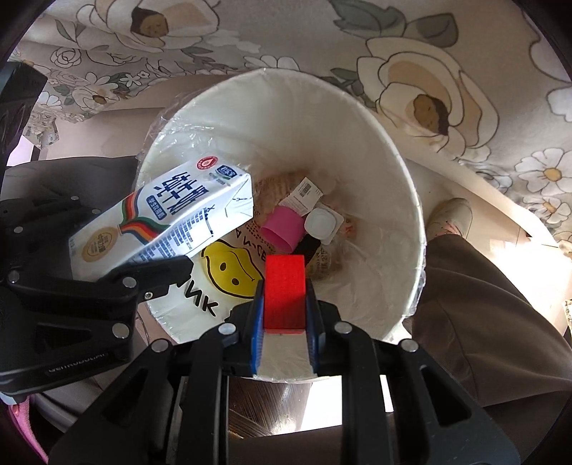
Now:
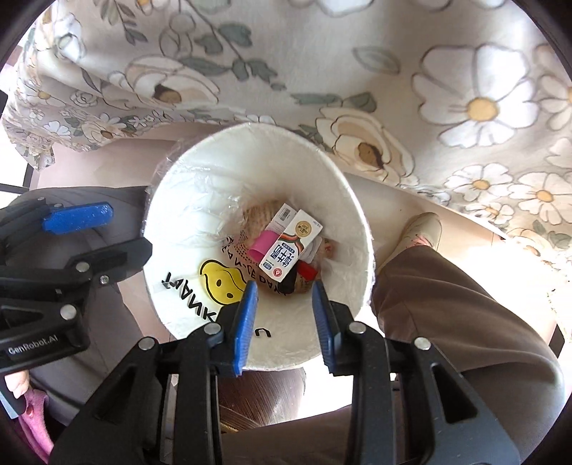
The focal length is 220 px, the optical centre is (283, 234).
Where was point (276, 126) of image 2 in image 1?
[299, 72]
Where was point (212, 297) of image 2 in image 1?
[214, 283]
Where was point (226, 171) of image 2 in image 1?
[233, 132]
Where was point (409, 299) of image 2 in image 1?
[443, 298]
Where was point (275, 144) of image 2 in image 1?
[297, 97]
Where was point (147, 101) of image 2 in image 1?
[129, 42]
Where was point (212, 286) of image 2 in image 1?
[215, 270]
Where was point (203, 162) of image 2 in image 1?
[205, 120]
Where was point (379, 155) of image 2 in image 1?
[445, 114]
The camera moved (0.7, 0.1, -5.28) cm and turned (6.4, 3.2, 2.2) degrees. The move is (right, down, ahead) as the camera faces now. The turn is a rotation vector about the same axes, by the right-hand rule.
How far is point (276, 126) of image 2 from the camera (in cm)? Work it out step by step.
Match in image 1: (299, 72)
Lens distortion: too large to triangulate
Depth by eye ≈ 18.9 cm
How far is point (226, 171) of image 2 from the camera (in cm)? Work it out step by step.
Match in image 1: (233, 132)
Lens distortion: too large to triangulate
Depth by eye ≈ 26.5 cm
